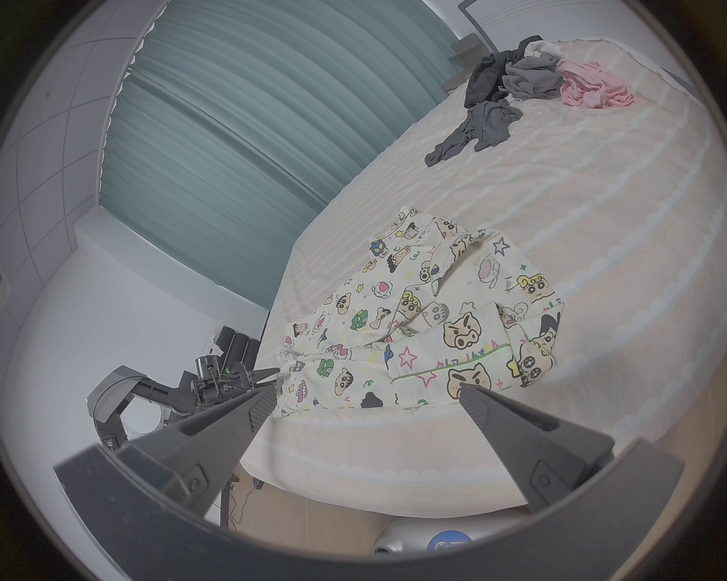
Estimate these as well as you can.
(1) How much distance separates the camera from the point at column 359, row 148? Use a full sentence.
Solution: The point at column 359, row 148 sits 127.6 cm from the camera.
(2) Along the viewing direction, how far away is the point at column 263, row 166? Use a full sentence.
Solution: Measured from the camera, the point at column 263, row 166 is 129.2 cm away.
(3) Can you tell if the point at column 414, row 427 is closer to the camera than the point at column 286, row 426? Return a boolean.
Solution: True
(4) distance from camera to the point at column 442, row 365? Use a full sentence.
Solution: From the viewpoint of this photo, the point at column 442, row 365 is 21.1 cm away.
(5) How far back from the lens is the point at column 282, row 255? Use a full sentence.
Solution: Looking through the camera, the point at column 282, row 255 is about 194.9 cm away.
